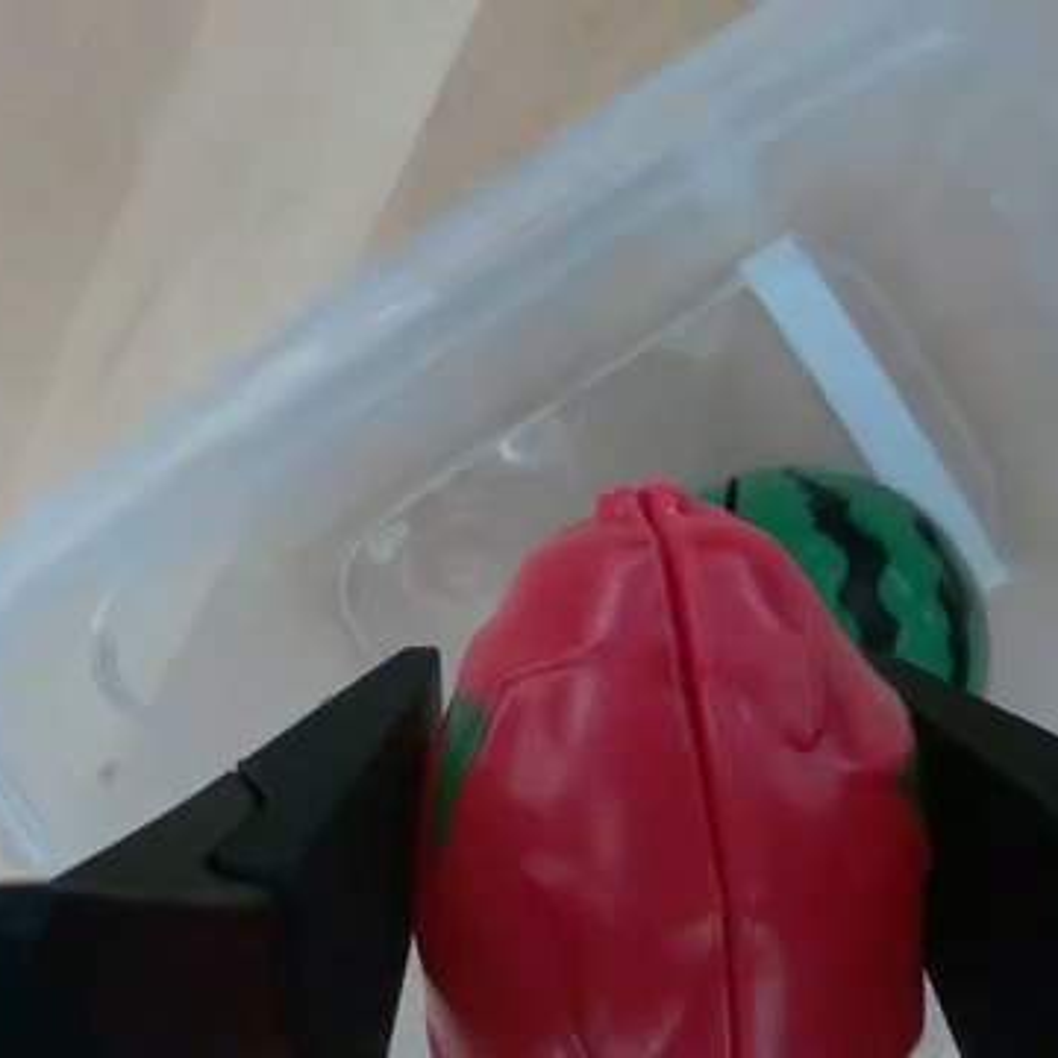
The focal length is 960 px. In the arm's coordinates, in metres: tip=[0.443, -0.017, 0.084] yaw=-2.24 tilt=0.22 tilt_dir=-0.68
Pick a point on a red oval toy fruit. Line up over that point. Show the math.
Red oval toy fruit: at (671, 780)
Spot straight below the gripper: (663, 705)
Gap right in the image ≈ -0.002 m
Gap up in the image ≈ 0.004 m
Image right, in the arm's axes = (cos(yaw), sin(yaw)) = (cos(-2.24), sin(-2.24)) = (-0.620, -0.784)
Image up, in the arm's axes = (-sin(yaw), cos(yaw)) = (0.784, -0.620)
Move = gap right × image right + gap up × image up = -0.002 × (-0.620, -0.784) + 0.004 × (0.784, -0.620) = (0.004, -0.001) m
New position = tip + move = (0.443, -0.017) + (0.004, -0.001) = (0.447, -0.018) m
Distance to move = √(0.004² + (-0.001)²) = 0.004 m
Already lined up (within 0.02 m)? 0.004 < 0.02, so yes
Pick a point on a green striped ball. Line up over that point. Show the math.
Green striped ball: at (862, 559)
Spot straight below the gripper: (663, 705)
Gap right in the image ≈ 0.035 m
Gap up in the image ≈ 0.011 m
Image right, in the arm's axes = (cos(yaw), sin(yaw)) = (cos(-2.24), sin(-2.24)) = (-0.620, -0.784)
Image up, in the arm's axes = (-sin(yaw), cos(yaw)) = (0.784, -0.620)
Move = gap right × image right + gap up × image up = 0.035 × (-0.620, -0.784) + 0.011 × (0.784, -0.620) = (-0.013, -0.034) m
New position = tip + move = (0.443, -0.017) + (-0.013, -0.034) = (0.430, -0.051) m
Distance to move = √((-0.013)² + (-0.034)²) = 0.036 m
Already lined up (within 0.02 m)? 0.036 ≥ 0.02, so no
